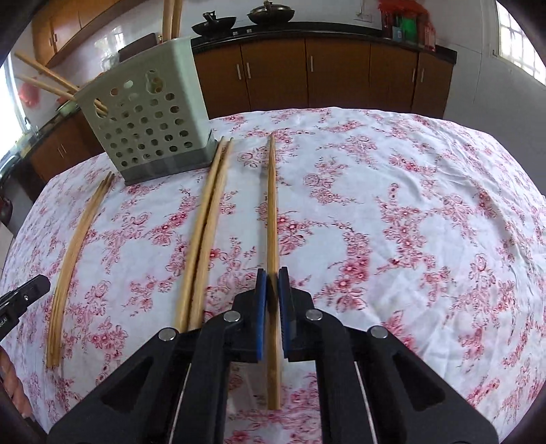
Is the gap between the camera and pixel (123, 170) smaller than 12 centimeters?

No.

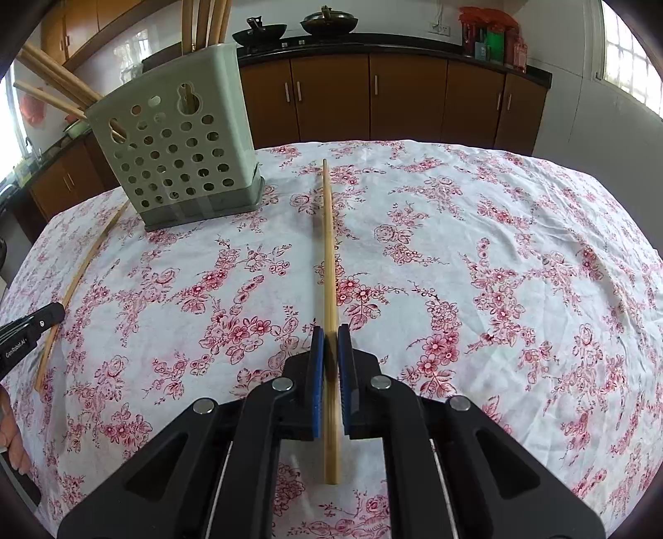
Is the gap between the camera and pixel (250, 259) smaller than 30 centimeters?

Yes.

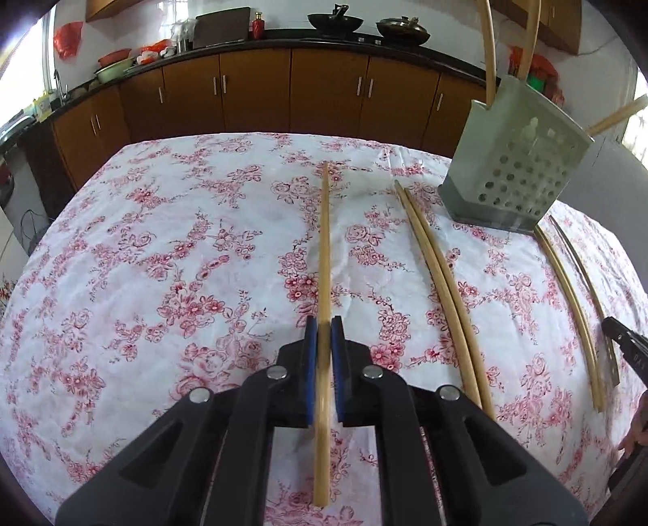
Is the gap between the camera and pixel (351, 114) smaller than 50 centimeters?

No.

